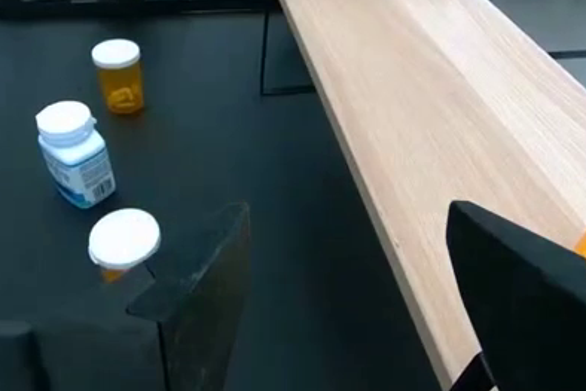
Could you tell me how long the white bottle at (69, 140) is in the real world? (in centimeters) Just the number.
8.9
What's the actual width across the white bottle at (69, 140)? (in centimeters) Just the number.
4.9
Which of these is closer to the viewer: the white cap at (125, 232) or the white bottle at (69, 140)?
white cap
